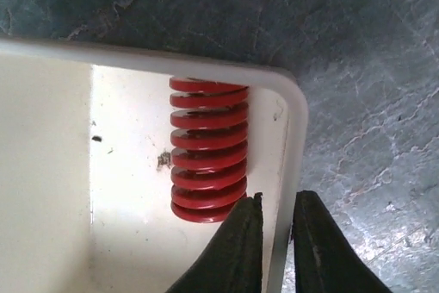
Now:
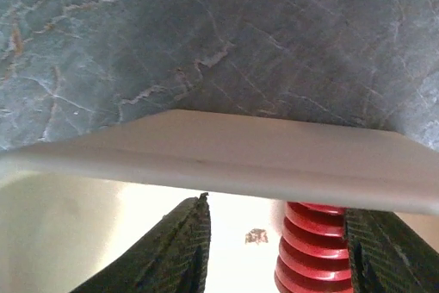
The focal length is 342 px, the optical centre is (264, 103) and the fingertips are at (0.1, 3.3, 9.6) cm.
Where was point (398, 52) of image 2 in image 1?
out of view
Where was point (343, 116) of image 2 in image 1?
[236, 52]
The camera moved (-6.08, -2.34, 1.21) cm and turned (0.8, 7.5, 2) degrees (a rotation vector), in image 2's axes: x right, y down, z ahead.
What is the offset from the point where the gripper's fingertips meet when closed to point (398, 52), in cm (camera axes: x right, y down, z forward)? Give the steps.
Match in image 1: out of view, so can't triangulate
Depth by eye: about 12.3 cm
Right of the camera = (x - centre x) * depth / focal length = (398 - 264) * 12.3 / 342 = 4.8 cm
Down from the camera = (y - centre y) * depth / focal length = (52 - 103) * 12.3 / 342 = -1.8 cm
Offset = (right, down, depth) - fingertips = (4.8, -1.8, 12.3) - (0.1, 3.3, 9.6) = (4.7, -5.1, 2.7) cm
Between the fingers? no
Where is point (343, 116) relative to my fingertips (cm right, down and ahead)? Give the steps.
Match in image 1: (236, 52)
Lens distortion: small
With the camera's turn undone = (236, 52) rotated by (-0.8, -7.5, -2) degrees = (189, 58)
Parallax in x = 189 - 343 = -154 px
Pixels from centre = 189 - 264 = -75 px
Depth = (focal length * move right - pixels from centre * move ahead) / parallax = (342 * (-6.08) - (-75) * 1.21) / (-154) = (-2079.36 - (-90.75)) / (-154) = -1988.61 / (-154) = 12.9 cm
Right of the camera = (x - centre x) * depth / focal length = (343 - 264) * 12.9 / 342 = 3.0 cm
Down from the camera = (y - centre y) * depth / focal length = (116 - 103) * 12.9 / 342 = 0.5 cm
Offset = (right, down, depth) - fingertips = (3.0, 0.5, 12.9) - (0.1, 3.3, 9.6) = (2.9, -2.8, 3.3) cm
Between the fingers? no
